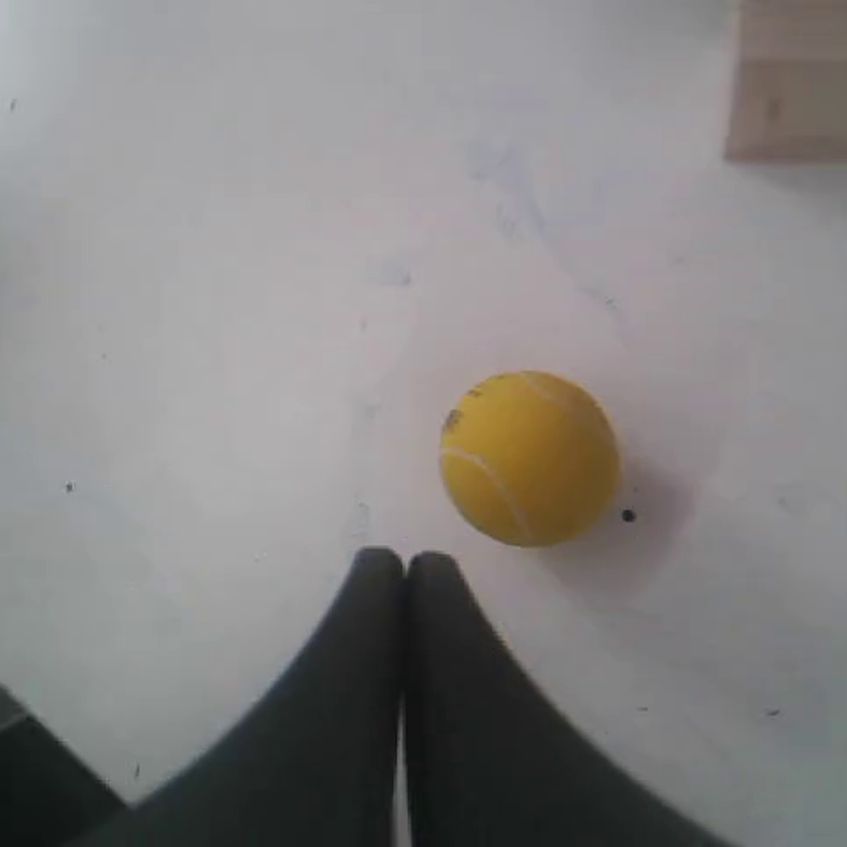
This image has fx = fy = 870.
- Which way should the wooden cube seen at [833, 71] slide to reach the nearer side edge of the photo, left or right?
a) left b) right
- b
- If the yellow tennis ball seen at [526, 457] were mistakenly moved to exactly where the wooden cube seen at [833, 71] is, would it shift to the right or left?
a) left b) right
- b
